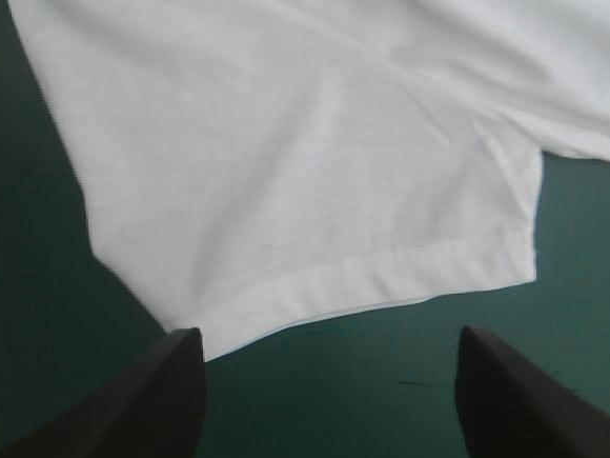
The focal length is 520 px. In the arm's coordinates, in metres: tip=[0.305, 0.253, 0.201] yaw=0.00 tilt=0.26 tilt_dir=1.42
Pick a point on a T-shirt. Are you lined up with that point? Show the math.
T-shirt: at (288, 162)
Going straight down, the gripper lands at: (313, 270)
Error right in the picture ≈ -0.012 m
Error up in the picture ≈ 0.049 m
Picture right, in the arm's axes = (cos(yaw), sin(yaw)) = (cos(0.00), sin(0.00)) = (1.000, 0.000)
Picture up, in the arm's axes = (-sin(yaw), cos(yaw)) = (0.000, 1.000)
Move = error right × picture right + error up × picture up = -0.012 × (1.000, 0.000) + 0.049 × (0.000, 1.000) = (-0.012, 0.049) m
Goal = tip + move = (0.305, 0.253) + (-0.012, 0.049) = (0.293, 0.302) m
Distance to move = √((-0.012)² + 0.049²) = 0.050 m
Lined up (within 0.02 m)? 0.050 ≥ 0.02, so no
